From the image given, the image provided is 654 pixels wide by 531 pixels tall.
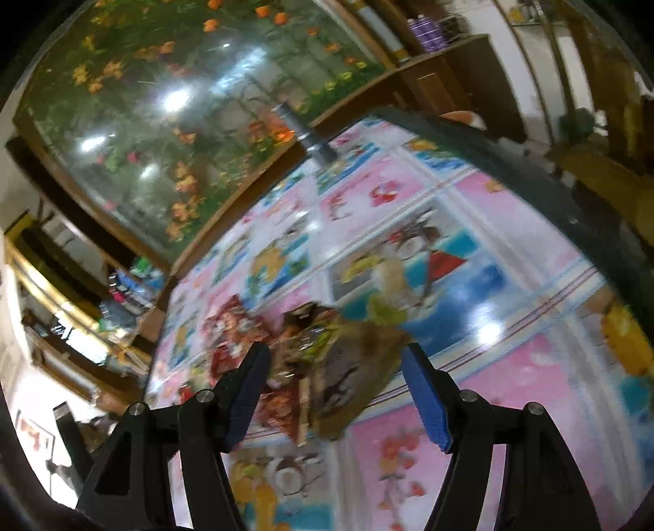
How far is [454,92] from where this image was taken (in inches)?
35.69

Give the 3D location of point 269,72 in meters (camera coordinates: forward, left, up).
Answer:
(0.911, 0.323, 1.048)

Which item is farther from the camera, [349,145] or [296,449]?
[349,145]

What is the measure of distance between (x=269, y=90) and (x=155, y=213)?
0.97 meters

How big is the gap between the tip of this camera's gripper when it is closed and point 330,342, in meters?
0.008

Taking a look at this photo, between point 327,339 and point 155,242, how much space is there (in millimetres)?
1680

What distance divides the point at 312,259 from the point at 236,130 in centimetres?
120.0

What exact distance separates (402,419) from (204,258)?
0.68 m

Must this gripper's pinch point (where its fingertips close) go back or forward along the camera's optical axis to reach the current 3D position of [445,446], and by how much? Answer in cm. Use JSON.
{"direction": "back", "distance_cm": 7.1}

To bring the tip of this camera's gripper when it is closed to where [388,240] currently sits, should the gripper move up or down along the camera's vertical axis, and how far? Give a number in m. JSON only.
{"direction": "up", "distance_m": 0.071}

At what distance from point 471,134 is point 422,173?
76 millimetres

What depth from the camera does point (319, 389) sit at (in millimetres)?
134

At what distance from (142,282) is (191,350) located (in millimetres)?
1419

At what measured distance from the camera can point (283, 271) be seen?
303 millimetres

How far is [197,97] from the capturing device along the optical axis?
0.88m

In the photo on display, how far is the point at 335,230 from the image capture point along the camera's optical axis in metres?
0.28

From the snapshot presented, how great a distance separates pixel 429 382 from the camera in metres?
0.08

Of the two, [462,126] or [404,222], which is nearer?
[404,222]

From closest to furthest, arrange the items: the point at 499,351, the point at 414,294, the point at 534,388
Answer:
the point at 534,388
the point at 499,351
the point at 414,294

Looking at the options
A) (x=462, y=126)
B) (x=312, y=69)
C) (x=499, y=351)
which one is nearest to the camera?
(x=499, y=351)

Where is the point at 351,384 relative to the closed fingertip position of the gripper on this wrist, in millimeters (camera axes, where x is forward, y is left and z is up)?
(4, -9, -22)

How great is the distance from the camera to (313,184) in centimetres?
42.1

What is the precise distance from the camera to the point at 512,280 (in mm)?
120

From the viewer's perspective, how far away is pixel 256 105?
1012 mm

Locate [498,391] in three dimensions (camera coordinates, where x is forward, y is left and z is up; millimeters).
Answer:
(94, -80, -53)

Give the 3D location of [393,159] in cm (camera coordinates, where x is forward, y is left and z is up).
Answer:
(29.1, -7.6, 15.6)

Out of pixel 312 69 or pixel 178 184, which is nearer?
pixel 312 69
